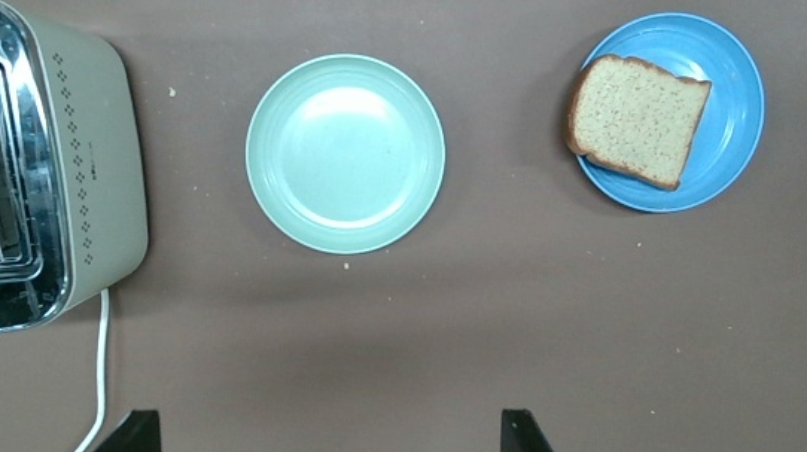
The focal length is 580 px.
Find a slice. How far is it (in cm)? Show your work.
Location: (635, 115)
Endpoints: (616, 169), (651, 62)
Size in pixels = √((651 − 616)² + (169 − 62)²) = 113 px
Physical size ≈ 10.8 cm
Distance from the camera = focal length × physical size ÷ size in pixels = 580 × 10.8 ÷ 113 = 55.4 cm
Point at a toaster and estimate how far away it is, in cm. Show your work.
Location: (23, 92)
Endpoints: (17, 11), (17, 329)
Size in pixels = 329 − 11 = 318 px
Physical size ≈ 23.5 cm
Distance from the camera = focal length × physical size ÷ size in pixels = 580 × 23.5 ÷ 318 = 42.9 cm
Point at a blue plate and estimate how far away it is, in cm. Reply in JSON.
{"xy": [687, 45], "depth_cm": 57.7}
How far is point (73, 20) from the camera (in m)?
0.574
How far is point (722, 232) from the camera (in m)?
0.610
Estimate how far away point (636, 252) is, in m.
0.612
